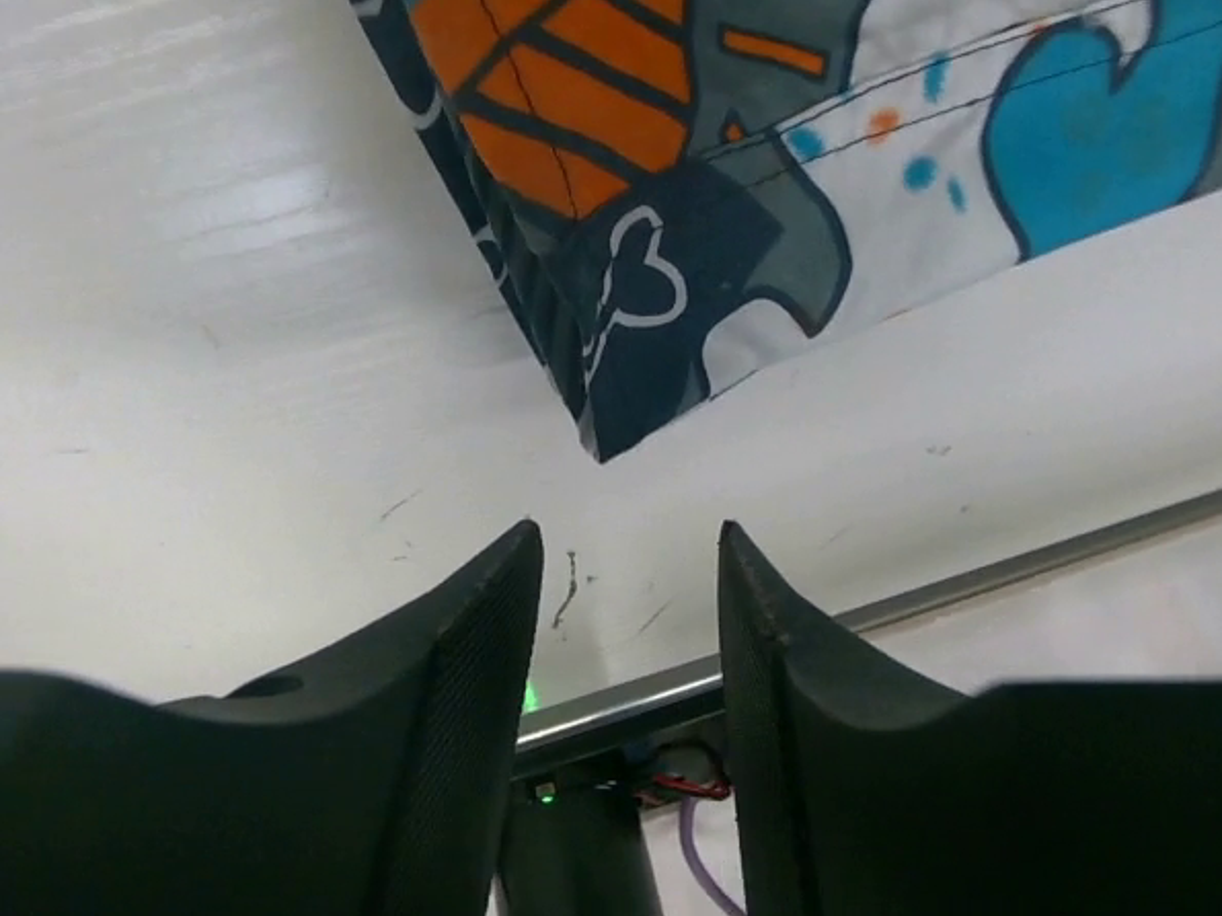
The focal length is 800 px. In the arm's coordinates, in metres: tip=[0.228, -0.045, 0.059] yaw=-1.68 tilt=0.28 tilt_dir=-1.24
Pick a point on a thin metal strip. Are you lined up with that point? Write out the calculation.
Thin metal strip: pixel (1110, 539)
Where the gripper would land: (573, 357)
Gap right in the picture ≈ 0.207 m
Gap up in the picture ≈ -0.128 m
Picture right, in the arm's axes = (cos(yaw), sin(yaw)) = (cos(-1.68), sin(-1.68)) = (-0.109, -0.994)
Picture up, in the arm's axes = (-sin(yaw), cos(yaw)) = (0.994, -0.109)
Move = gap right × picture right + gap up × picture up = 0.207 × (-0.109, -0.994) + (-0.128) × (0.994, -0.109) = (-0.150, -0.192) m
Target = tip + move = (0.228, -0.045) + (-0.150, -0.192) = (0.078, -0.237) m
Length of the move = √((-0.150)² + (-0.192)²) = 0.244 m
Lined up (within 0.02 m)? 0.244 ≥ 0.02, so no
